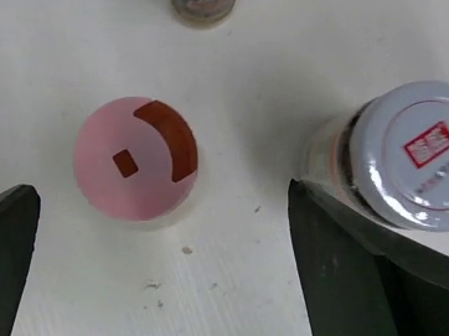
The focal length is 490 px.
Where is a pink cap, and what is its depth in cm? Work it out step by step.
Position in the image: (135, 158)
Endpoints: (73, 159), (197, 159)
Size in pixels = 197 − 73 = 124 px
Real size ≈ 4.5 cm
Distance = focal length × real size / size in pixels = 490 × 4.5 / 124 = 17.8 cm
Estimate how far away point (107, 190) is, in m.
0.18
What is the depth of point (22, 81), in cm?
28.9
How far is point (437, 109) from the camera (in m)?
0.19
